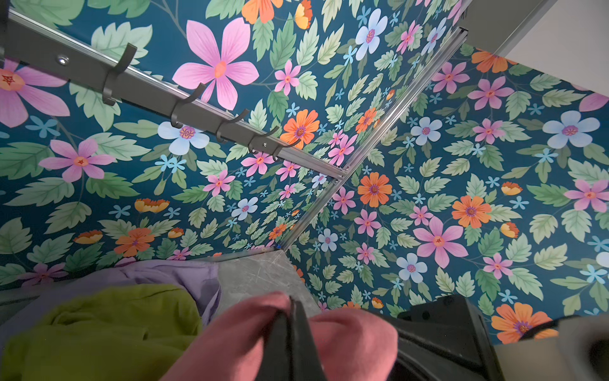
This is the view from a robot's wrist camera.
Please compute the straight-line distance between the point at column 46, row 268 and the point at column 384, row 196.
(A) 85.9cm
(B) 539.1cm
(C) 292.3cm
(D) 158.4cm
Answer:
(A) 85.9cm
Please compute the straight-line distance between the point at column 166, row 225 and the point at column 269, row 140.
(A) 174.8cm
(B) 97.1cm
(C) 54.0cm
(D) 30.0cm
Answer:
(D) 30.0cm
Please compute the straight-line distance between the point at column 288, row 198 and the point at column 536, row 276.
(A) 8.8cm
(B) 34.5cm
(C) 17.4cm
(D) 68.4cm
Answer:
(D) 68.4cm
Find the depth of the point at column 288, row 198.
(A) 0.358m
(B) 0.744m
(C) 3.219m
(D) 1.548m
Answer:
(B) 0.744m
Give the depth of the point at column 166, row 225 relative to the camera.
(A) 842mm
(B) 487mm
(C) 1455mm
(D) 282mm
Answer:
(B) 487mm
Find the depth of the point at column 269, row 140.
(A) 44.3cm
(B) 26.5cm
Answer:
(A) 44.3cm
